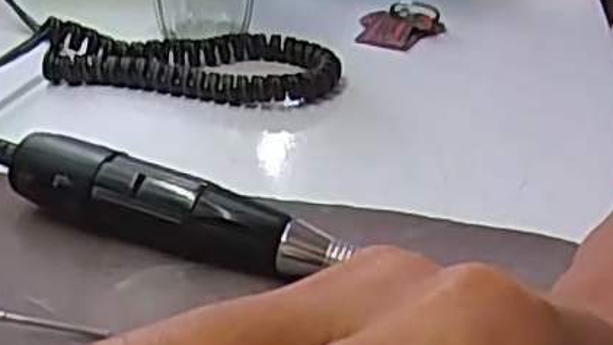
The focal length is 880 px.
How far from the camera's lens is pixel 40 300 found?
0.293 m

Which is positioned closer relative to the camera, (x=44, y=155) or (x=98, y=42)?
(x=44, y=155)

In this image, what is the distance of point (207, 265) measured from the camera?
0.312 metres

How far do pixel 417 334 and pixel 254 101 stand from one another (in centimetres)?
31.1

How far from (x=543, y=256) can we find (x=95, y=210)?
0.538 ft

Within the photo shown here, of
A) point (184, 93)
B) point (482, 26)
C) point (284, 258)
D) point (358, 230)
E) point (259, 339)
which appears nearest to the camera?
point (259, 339)

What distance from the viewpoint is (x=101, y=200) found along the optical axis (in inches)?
12.34

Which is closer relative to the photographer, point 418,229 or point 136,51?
point 418,229

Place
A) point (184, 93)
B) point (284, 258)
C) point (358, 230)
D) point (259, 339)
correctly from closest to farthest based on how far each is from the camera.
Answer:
point (259, 339) < point (284, 258) < point (358, 230) < point (184, 93)

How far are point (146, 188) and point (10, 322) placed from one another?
0.063m

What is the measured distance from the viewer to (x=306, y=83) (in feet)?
1.426

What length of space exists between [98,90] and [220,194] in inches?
6.34

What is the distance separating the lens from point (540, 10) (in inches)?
24.23

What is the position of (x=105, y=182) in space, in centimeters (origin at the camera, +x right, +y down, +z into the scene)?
(-7.0, 0.3, 31.3)

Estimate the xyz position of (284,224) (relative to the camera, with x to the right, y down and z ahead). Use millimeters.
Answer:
(-7, 18, 300)

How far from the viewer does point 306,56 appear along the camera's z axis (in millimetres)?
469

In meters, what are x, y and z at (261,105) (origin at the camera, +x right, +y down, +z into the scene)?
(-0.022, -0.032, 0.428)

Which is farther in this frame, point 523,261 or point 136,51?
point 136,51

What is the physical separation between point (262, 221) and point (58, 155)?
0.083 metres

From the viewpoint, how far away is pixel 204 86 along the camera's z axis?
17.05 inches

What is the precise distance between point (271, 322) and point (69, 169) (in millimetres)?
206

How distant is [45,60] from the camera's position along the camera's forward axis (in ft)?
1.447

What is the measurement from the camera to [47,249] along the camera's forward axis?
320 mm
